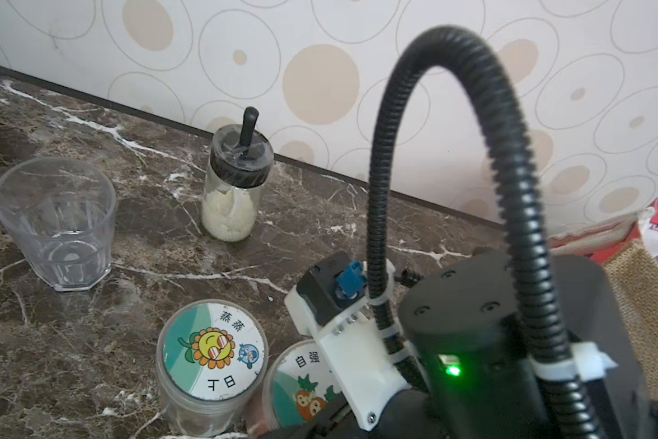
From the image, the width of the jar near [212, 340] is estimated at 7.7 centimeters.
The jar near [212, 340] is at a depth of 29.0 centimeters.
